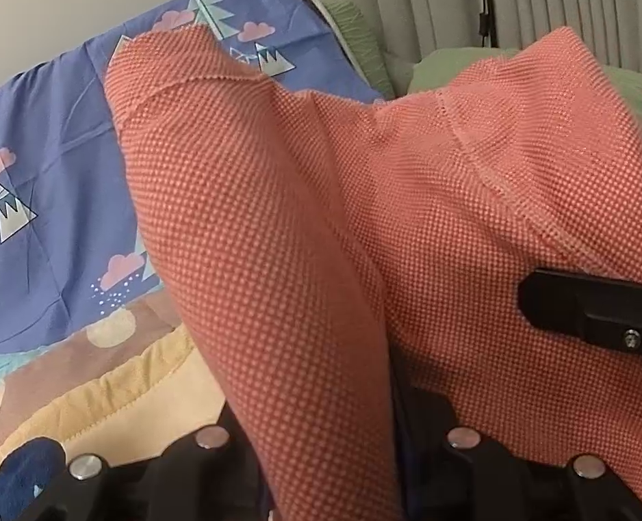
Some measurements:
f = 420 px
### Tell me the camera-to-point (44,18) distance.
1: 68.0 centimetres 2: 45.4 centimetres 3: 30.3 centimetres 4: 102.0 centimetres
1

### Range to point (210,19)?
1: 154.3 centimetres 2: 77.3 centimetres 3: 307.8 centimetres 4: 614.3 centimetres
2

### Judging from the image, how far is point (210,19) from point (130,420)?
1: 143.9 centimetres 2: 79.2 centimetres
2

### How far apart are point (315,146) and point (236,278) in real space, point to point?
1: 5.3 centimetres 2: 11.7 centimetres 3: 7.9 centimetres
3

